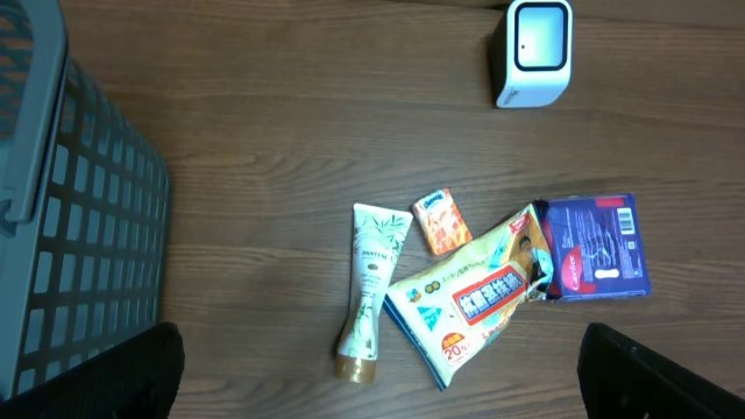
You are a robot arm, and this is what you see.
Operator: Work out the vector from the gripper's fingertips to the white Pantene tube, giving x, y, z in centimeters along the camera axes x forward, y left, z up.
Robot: (39.0, -1.0, 1.5)
